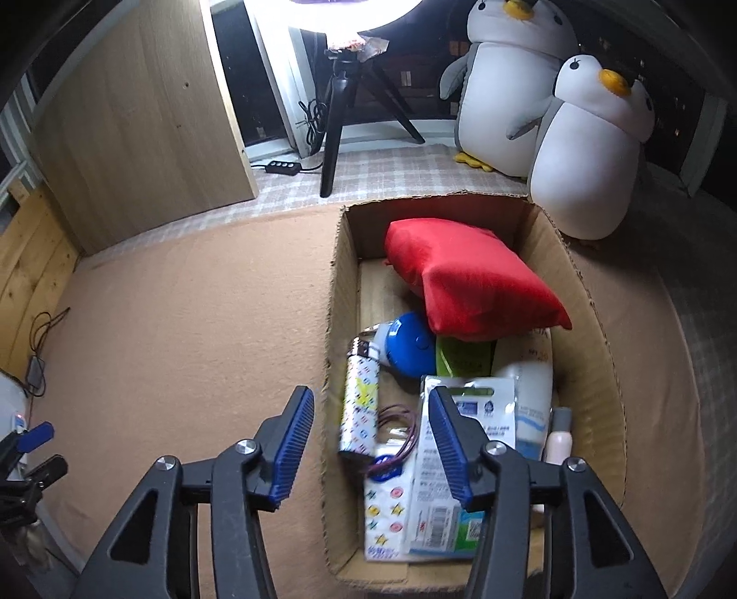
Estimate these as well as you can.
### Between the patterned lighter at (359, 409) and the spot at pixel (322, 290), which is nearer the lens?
patterned lighter at (359, 409)

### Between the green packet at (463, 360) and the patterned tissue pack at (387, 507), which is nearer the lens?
patterned tissue pack

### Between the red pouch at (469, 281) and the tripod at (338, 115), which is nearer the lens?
red pouch

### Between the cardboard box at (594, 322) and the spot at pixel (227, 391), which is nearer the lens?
cardboard box at (594, 322)

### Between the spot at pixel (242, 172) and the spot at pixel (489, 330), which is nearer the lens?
spot at pixel (489, 330)

